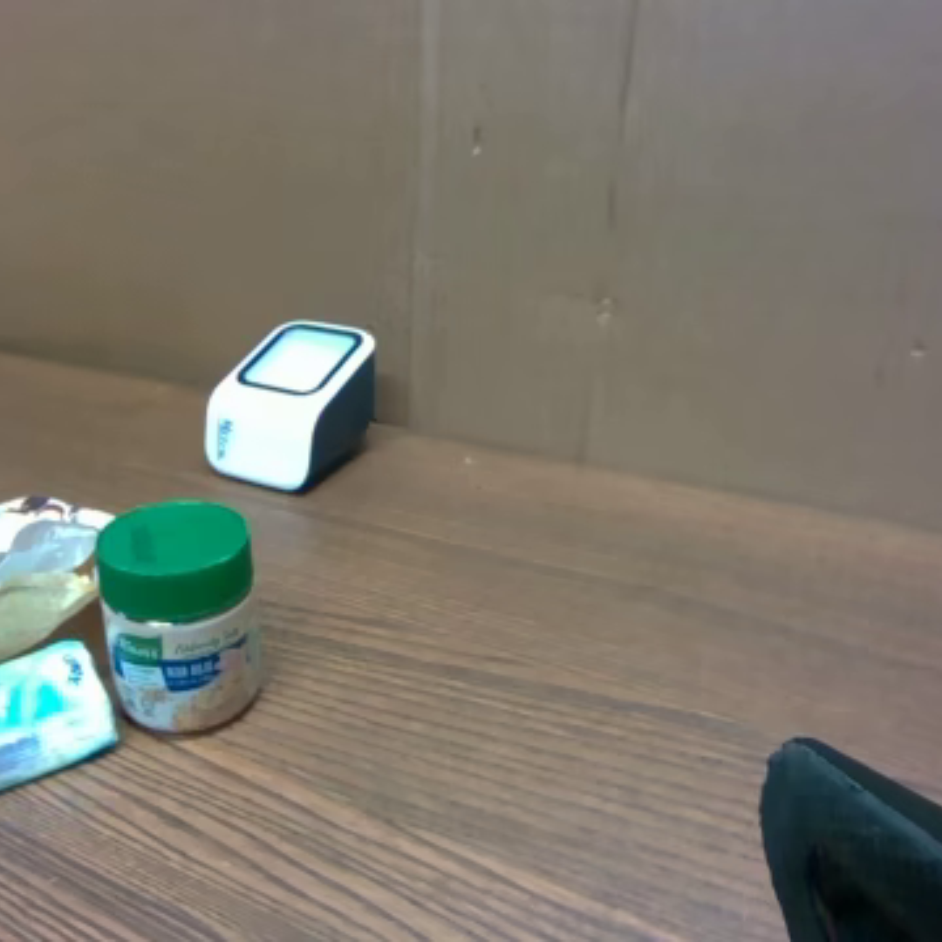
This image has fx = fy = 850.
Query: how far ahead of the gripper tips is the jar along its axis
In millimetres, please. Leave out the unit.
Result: 220
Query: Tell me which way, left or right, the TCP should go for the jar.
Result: left
